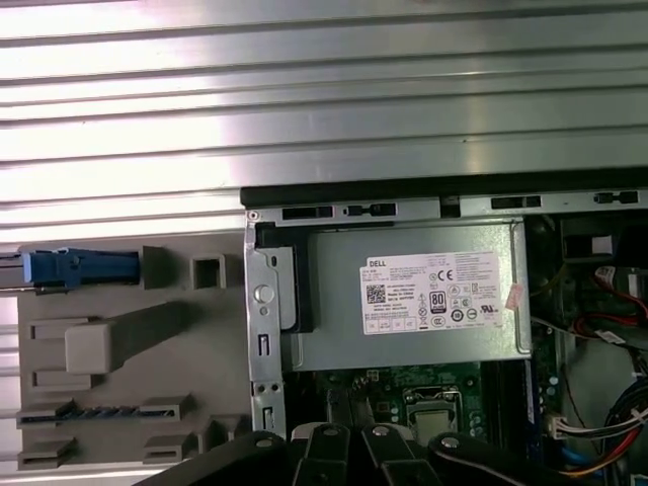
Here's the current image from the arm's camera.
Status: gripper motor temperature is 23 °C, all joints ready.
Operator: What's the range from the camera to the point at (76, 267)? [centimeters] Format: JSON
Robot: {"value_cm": 25.5}
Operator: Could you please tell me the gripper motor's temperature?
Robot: The gripper motor's temperature is 23 °C.
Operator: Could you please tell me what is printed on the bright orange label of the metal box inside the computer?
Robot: The label is white, with Dell branding.
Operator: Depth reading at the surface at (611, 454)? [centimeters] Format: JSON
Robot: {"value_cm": 31.0}
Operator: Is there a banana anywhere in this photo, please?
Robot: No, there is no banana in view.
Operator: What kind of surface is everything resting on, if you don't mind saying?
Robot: A ridged, silvery metal surface.
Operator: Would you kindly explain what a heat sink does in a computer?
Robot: A heat sink draws heat away from a component, such as the processor, to keep it cool.
